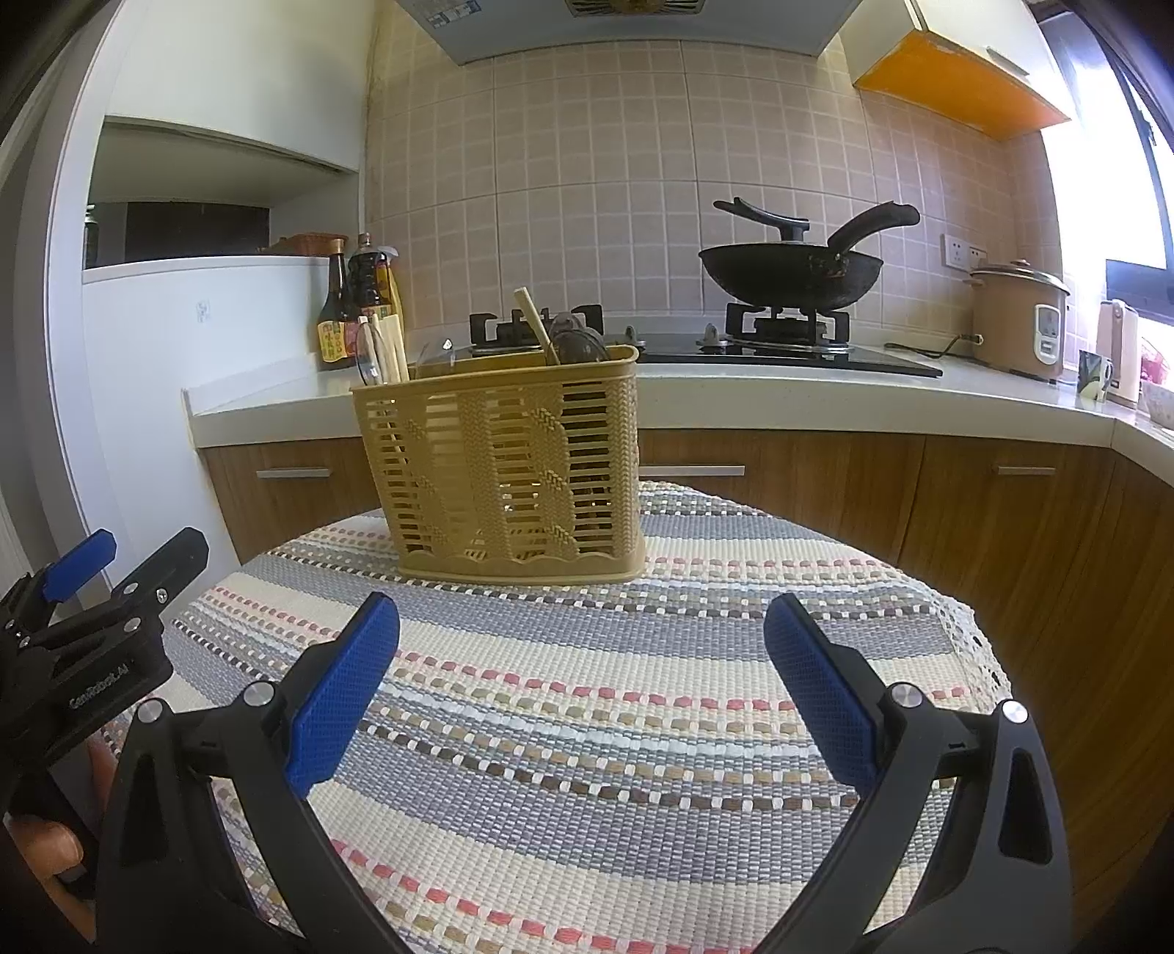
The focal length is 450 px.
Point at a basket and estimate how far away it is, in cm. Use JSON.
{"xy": [503, 465], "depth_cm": 27.1}
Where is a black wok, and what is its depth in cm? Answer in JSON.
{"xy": [789, 273], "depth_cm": 54.1}
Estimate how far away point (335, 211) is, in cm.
88.3
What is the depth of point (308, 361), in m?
0.785
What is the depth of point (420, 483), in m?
0.287
